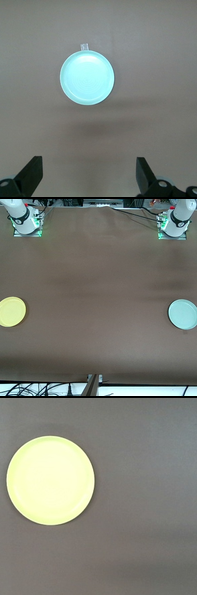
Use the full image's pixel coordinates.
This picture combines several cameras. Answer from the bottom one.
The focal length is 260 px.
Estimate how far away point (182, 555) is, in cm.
59.9
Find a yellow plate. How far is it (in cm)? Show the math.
Location: (51, 479)
Endpoints: (19, 449), (82, 512)
Apparent size = sqrt((82 - 19)^2 + (512 - 449)^2) = 89 px
Actual size: about 18.7 cm
Depth = focal length * actual size / apparent size = 260 * 18.7 / 89 = 54.6 cm
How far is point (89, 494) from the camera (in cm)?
55.8
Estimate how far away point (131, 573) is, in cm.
61.0
